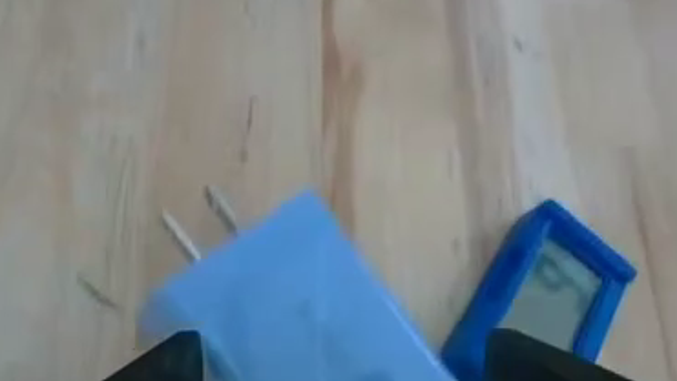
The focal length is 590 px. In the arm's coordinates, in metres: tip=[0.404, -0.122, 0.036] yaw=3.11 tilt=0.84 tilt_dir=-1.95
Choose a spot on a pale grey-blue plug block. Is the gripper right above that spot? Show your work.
Pale grey-blue plug block: at (309, 347)
Spot straight below the gripper: (314, 364)
Gap right in the picture ≈ -0.001 m
Gap up in the picture ≈ 0.004 m
Picture right, in the arm's axes = (cos(yaw), sin(yaw)) = (cos(3.11), sin(3.11)) = (-1.000, 0.032)
Picture up, in the arm's axes = (-sin(yaw), cos(yaw)) = (-0.032, -1.000)
Move = gap right × picture right + gap up × picture up = -0.001 × (-1.000, 0.032) + 0.004 × (-0.032, -1.000) = (0.001, -0.004) m
Target = tip + move = (0.404, -0.122) + (0.001, -0.004) = (0.405, -0.126) m
Distance to move = √(0.001² + (-0.004)²) = 0.004 m
Lined up (within 0.02 m)? 0.004 < 0.02, so yes
